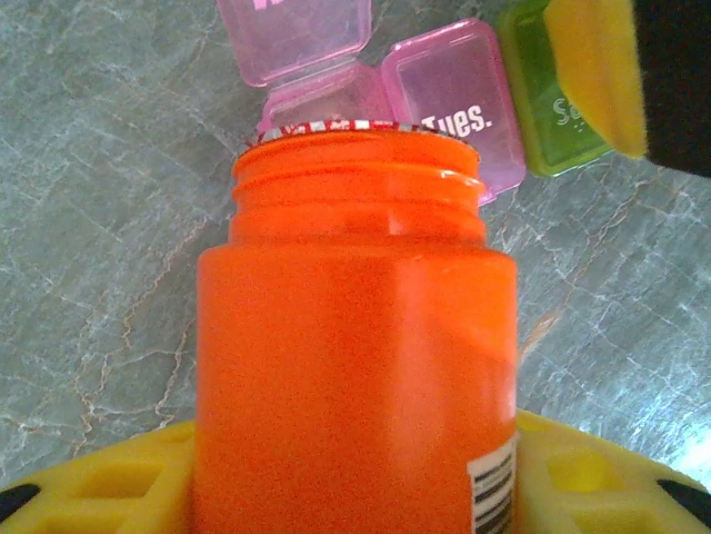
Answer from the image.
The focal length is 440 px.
(1) please estimate depth for the containers @ [444, 106]
Solution: 9.9 cm
(2) Checking: how far is the green box @ [550, 111] from my camera right now?
Solution: 10.1 cm
(3) Check the photo: how much farther is the spot at [654, 313] than the spot at [242, 43]?
Solution: 5.5 cm
(4) Say the depth of the uncapped orange bottle @ [356, 334].
Solution: 5.3 cm
(5) From this vantage point, how far off is the spot at [540, 245]?
Solution: 13.8 cm
